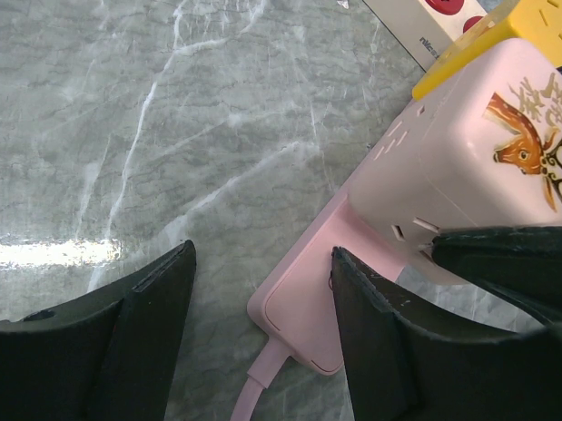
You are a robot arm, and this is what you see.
Could you check if pixel (72, 409) is closer to the camera than 1 inch? no
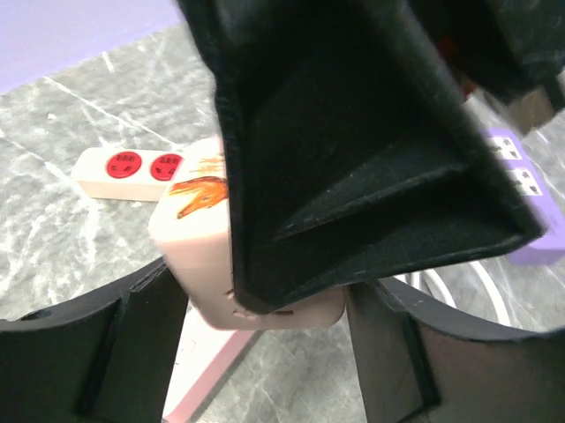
Could you check if pixel (38, 264) is closer to the camera than 6.4 inches? no
